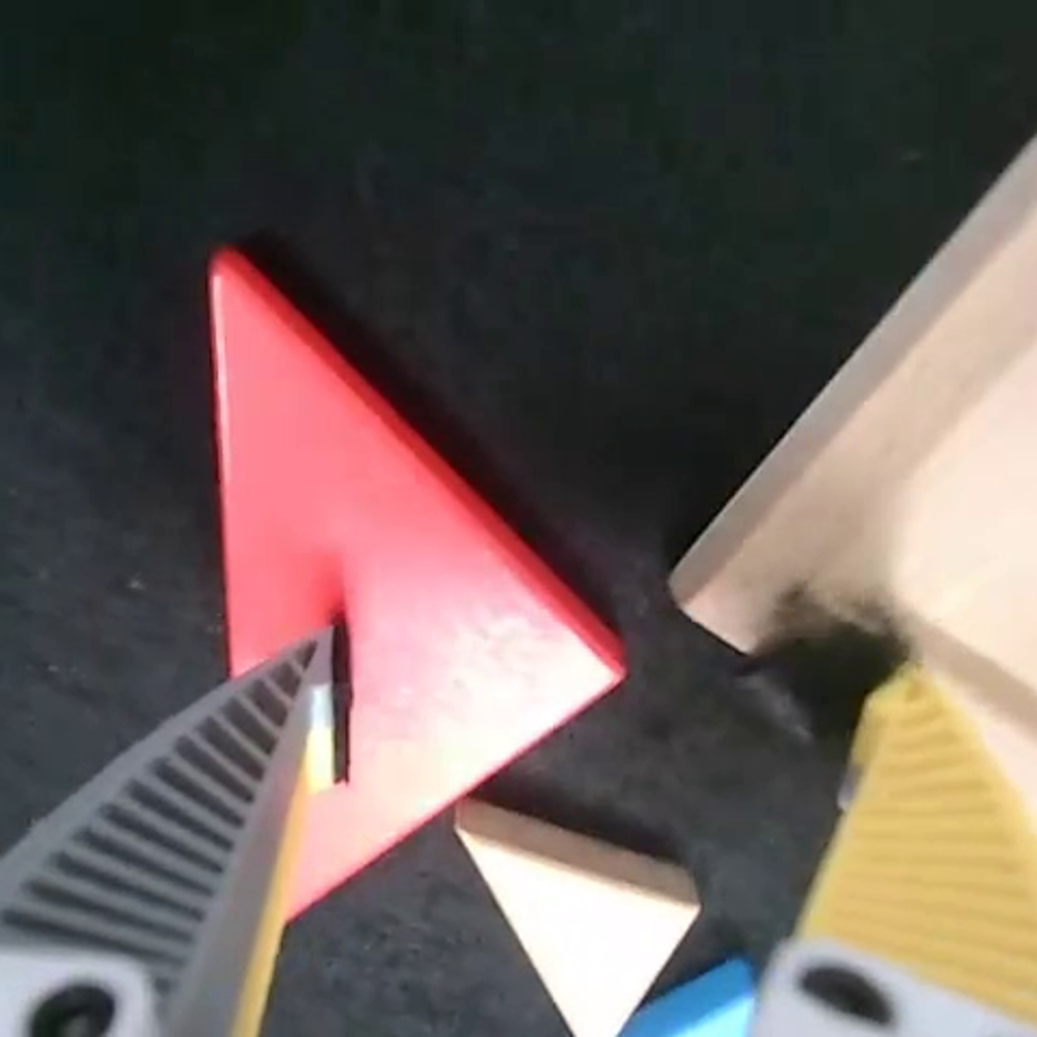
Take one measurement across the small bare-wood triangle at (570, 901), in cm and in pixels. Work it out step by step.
Real size ≈ 2.0 cm
Edge pixels: (516, 933), (647, 858)
Apparent size = √((647 - 516)² + (933 - 858)²) = 151 px
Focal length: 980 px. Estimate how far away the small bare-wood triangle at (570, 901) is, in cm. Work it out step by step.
Depth = focal length · real size / apparent size = 980 · 2.0 / 151 = 13.0 cm
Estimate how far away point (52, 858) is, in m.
0.09
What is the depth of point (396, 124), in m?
0.10
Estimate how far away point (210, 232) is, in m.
0.11
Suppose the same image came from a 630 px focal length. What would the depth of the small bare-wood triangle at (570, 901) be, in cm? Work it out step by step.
Depth = focal length · real size / apparent size = 630 · 2.0 / 151 = 8.3 cm
